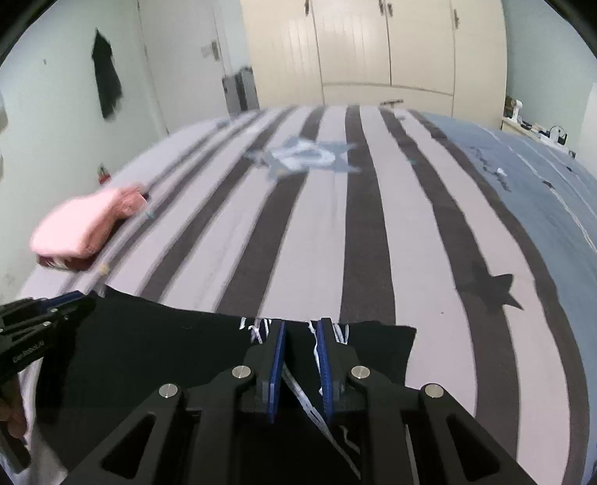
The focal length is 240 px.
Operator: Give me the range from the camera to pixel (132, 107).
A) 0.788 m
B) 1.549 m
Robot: B)
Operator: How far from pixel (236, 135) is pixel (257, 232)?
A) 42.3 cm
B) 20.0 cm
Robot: A)
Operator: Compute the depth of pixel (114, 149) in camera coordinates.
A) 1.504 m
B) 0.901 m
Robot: A)
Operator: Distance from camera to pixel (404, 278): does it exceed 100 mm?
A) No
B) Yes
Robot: B)
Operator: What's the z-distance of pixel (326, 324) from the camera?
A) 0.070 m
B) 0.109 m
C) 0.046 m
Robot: B)
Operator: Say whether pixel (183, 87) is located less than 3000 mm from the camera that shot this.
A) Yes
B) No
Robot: A)
